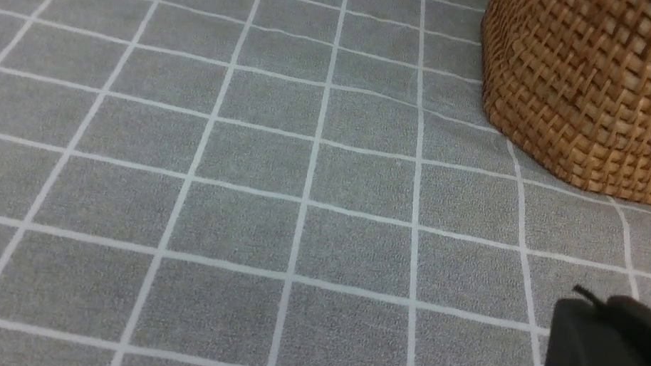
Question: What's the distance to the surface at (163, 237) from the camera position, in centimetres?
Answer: 24

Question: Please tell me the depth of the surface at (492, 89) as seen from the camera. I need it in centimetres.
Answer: 33

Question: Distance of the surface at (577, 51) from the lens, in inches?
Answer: 11

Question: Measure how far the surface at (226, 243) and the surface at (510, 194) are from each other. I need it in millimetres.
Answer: 133

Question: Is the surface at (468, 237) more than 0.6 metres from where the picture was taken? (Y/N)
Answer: N.

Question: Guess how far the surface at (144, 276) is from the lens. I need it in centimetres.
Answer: 23

